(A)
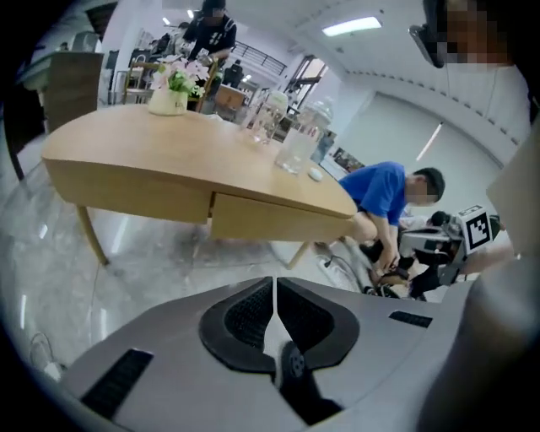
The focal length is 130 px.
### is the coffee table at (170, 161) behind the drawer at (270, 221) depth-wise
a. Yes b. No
b.

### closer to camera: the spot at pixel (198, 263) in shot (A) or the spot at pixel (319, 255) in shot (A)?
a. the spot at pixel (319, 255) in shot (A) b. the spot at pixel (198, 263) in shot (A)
b.

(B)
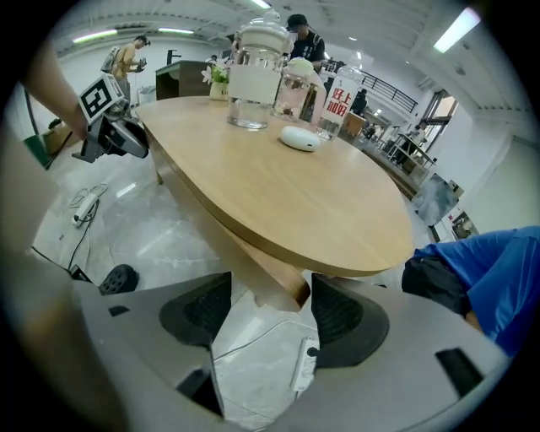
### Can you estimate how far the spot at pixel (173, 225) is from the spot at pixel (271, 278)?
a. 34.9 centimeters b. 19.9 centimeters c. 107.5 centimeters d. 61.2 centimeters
d.

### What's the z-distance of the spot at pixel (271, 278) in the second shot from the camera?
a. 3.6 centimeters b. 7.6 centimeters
b.

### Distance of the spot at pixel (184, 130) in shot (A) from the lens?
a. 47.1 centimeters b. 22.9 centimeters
b.

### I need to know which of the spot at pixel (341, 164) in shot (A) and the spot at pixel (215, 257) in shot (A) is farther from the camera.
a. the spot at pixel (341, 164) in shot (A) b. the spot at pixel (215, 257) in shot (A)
a.

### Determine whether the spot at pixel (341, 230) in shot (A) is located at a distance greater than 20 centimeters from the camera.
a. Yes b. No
a.

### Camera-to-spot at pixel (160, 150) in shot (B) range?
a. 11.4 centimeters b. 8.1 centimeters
a.

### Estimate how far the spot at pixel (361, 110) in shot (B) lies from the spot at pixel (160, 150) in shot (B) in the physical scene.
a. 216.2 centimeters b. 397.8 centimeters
b.

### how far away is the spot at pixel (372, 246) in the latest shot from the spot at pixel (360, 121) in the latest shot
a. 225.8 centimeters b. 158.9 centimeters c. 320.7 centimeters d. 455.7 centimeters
c.

